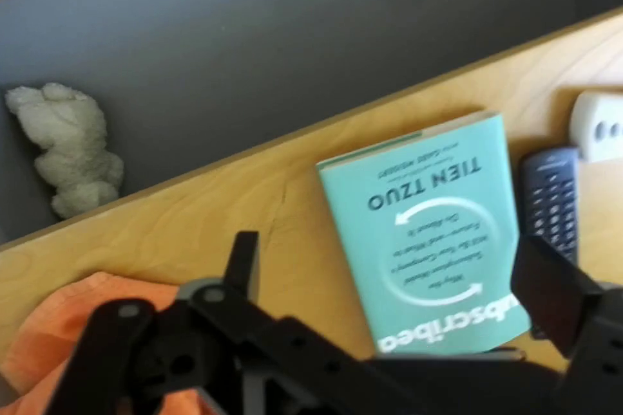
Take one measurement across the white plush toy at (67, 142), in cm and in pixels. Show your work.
Physical size ≈ 8.7 cm
Opposite edges: (40, 154), (106, 125)
Size in pixels = √((106 - 40)² + (154 - 125)²) = 72 px
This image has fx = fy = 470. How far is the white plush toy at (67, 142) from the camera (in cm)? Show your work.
Depth = focal length × physical size / size in pixels = 470 × 8.7 / 72 = 56.8 cm
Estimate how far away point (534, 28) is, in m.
0.624
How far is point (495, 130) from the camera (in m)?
0.396
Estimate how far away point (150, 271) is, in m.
0.446
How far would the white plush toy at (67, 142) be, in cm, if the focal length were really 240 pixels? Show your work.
Depth = focal length × physical size / size in pixels = 240 × 8.7 / 72 = 29.0 cm
